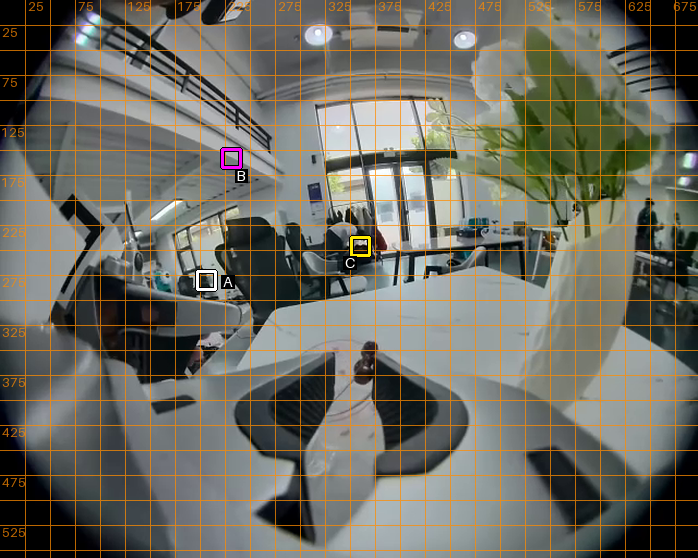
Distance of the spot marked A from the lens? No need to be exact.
4.1 m

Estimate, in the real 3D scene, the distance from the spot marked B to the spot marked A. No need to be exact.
4.0 m

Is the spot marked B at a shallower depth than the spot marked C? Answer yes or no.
Yes

